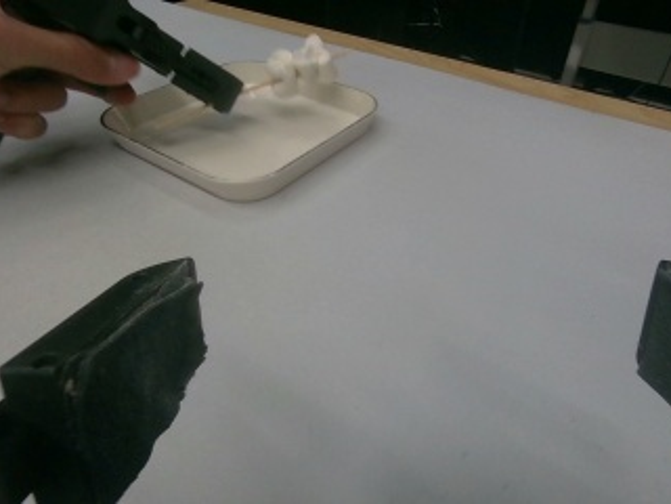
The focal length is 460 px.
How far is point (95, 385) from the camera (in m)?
0.058
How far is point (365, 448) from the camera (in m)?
0.162
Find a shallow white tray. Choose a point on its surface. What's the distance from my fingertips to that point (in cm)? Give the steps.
Where the fingertips would meet: at (408, 278), depth ≈ 11.2 cm
Shallow white tray: at (242, 152), depth ≈ 30.6 cm
Ahead = object depth - fingertip depth = 30.6 - 11.2 = 19.4 cm
Right of the fingertips ≈ -9.6 cm
Down from the fingertips ≈ -7.3 cm
Total distance = √(ahead² + right² + down²) = √(19.4² + (-9.6)² + (-7.3)²) = 22.8 cm
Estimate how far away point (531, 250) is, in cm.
24.4
